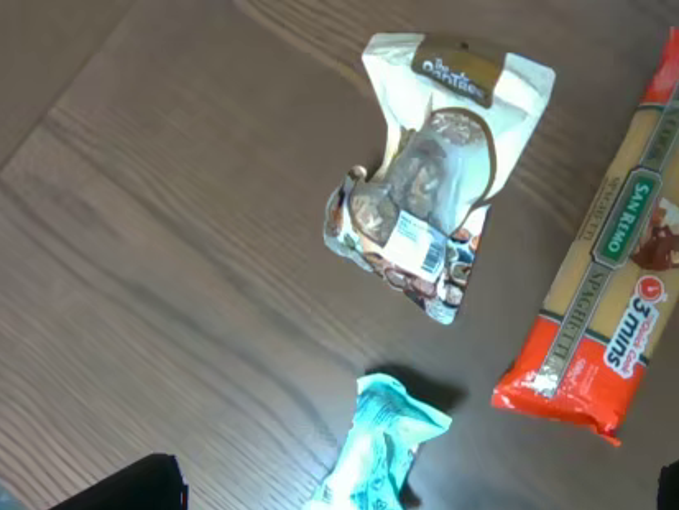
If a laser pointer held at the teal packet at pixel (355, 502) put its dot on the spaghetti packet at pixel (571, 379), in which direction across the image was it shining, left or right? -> right
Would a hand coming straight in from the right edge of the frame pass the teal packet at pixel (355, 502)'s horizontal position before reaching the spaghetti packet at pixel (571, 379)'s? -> no
